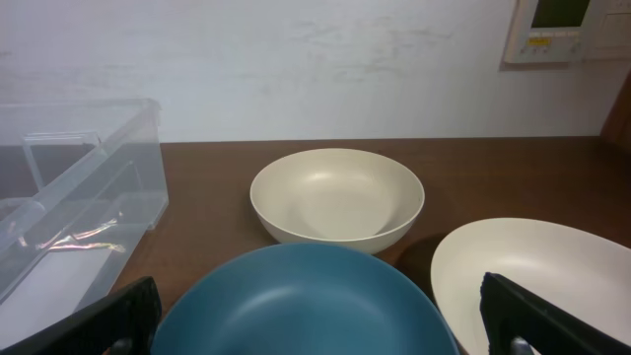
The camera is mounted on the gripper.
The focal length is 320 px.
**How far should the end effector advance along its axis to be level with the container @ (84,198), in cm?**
14.6

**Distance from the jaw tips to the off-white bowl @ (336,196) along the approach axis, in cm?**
32.1

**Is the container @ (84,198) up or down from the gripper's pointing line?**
down

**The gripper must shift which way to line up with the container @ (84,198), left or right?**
left

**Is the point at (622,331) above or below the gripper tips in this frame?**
below

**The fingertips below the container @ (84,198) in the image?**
yes

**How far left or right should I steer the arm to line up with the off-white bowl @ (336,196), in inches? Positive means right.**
1.2

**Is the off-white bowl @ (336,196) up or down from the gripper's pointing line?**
down

